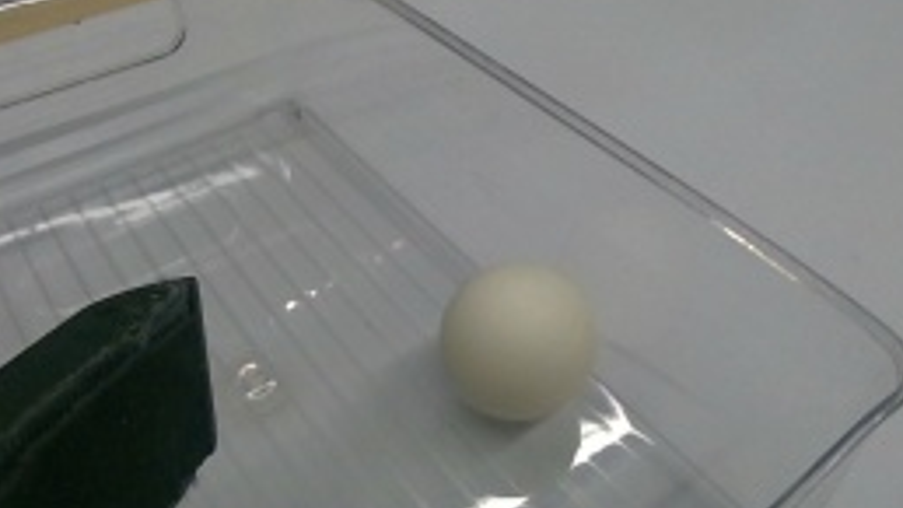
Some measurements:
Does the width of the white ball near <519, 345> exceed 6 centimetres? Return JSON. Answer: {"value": false}
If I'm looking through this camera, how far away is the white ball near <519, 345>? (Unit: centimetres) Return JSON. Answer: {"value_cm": 19.2}
